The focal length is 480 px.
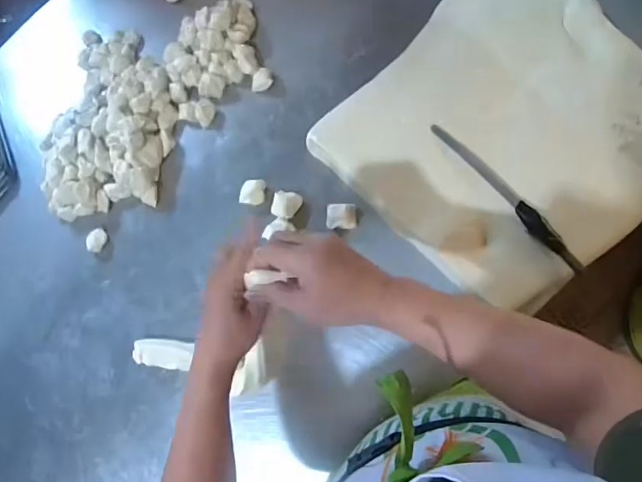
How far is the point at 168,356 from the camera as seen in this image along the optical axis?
661mm

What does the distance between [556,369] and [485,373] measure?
0.064 m

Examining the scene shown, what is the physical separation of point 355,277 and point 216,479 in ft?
0.812

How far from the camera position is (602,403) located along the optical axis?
0.337 metres

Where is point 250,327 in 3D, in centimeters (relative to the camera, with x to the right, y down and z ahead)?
(-7.5, 9.3, 49.9)

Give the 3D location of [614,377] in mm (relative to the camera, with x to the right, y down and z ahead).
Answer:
(242, 117, 328)

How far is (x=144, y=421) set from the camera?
0.655m

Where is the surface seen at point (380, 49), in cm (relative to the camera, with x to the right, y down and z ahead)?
(10.1, -32.9, 76.4)

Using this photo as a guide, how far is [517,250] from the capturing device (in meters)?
0.615

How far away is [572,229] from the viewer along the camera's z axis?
1.963 feet

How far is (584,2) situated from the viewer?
26.94 inches

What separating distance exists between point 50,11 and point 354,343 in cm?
100.7

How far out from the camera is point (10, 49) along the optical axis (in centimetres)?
89.4

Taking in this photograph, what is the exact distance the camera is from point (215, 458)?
435 millimetres

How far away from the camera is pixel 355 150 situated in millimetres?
675
